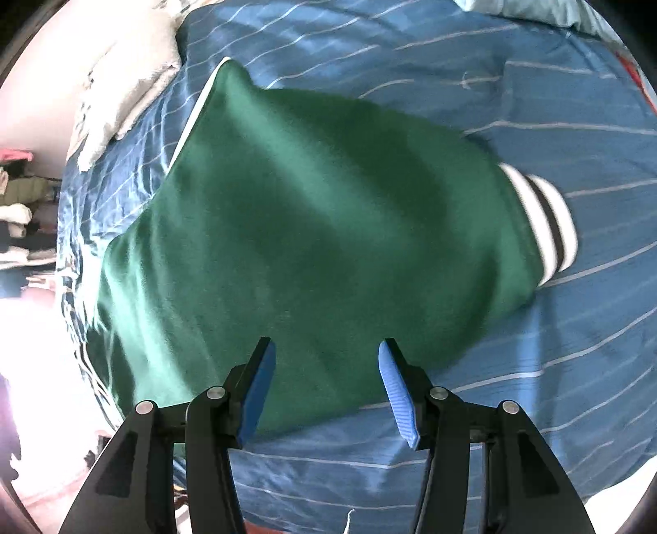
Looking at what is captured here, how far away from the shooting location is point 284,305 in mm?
158

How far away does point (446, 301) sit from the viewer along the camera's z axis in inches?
5.40

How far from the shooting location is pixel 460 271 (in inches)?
5.30

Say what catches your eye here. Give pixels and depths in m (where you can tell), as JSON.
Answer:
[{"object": "striped blue bedspread", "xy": [534, 390]}, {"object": "green garment", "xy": [308, 213], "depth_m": 0.154}, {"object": "striped cuff", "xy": [546, 226]}, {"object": "white fluffy cloth", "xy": [115, 94]}]

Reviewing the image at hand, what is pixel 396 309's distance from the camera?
0.144 meters

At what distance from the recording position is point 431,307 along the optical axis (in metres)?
0.139

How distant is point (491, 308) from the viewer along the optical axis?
0.440ft

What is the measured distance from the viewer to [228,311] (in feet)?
0.541

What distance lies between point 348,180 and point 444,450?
13.7 cm

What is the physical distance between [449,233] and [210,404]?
0.146 metres

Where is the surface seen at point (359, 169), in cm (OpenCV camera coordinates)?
(2.0, -6.4, 13.9)

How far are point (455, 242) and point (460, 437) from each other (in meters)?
0.114

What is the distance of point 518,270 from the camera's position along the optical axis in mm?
122

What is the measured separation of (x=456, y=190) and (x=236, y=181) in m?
0.149

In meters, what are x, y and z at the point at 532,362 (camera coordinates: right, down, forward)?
(0.140, 0.057, 0.121)
